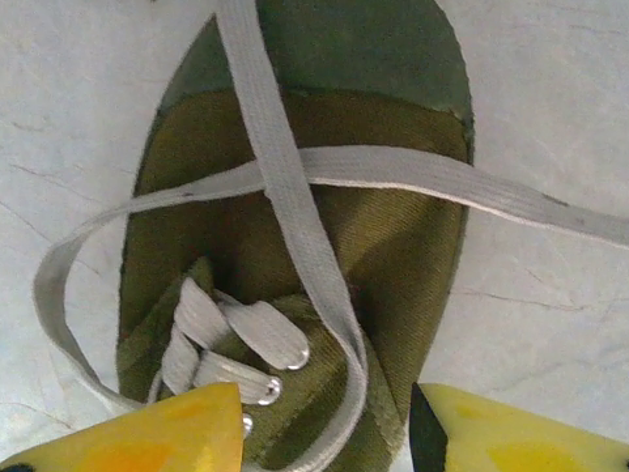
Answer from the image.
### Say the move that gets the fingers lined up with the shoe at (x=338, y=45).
Right 0.3 cm, then up 5.3 cm.

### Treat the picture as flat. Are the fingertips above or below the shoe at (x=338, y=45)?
Below.

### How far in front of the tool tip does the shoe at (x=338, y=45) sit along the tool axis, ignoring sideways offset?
Around 7.3 cm.

